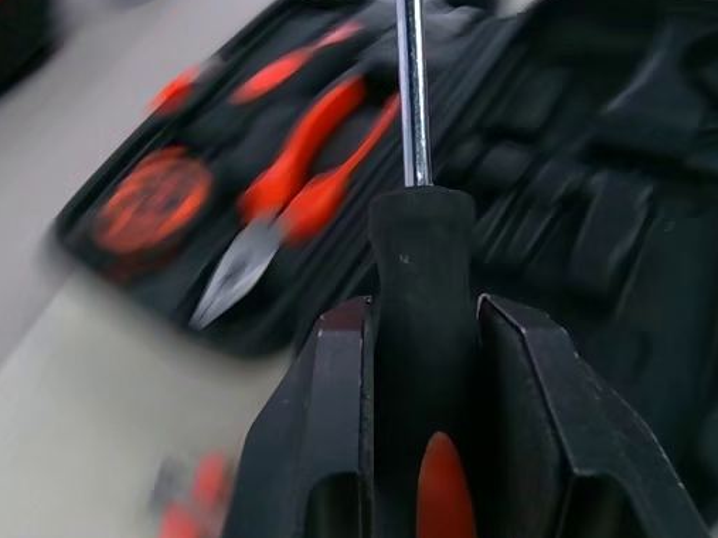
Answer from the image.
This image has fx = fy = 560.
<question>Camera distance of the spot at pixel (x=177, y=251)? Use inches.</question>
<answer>9.3</answer>
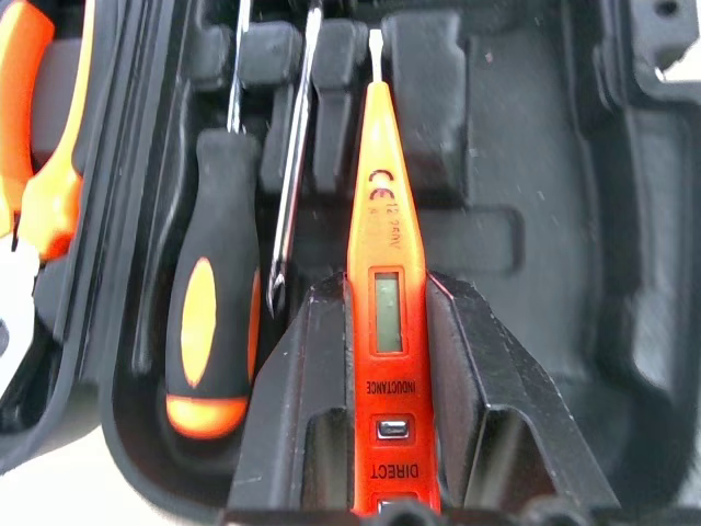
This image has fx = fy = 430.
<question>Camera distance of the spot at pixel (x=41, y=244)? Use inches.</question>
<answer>4.8</answer>
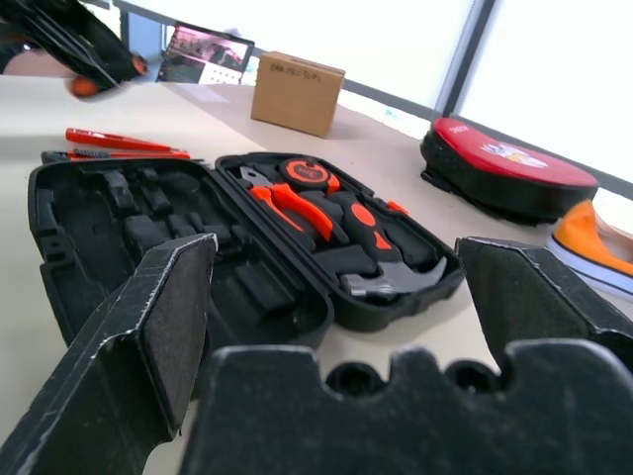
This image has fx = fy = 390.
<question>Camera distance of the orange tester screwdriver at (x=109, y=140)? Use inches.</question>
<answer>16.2</answer>
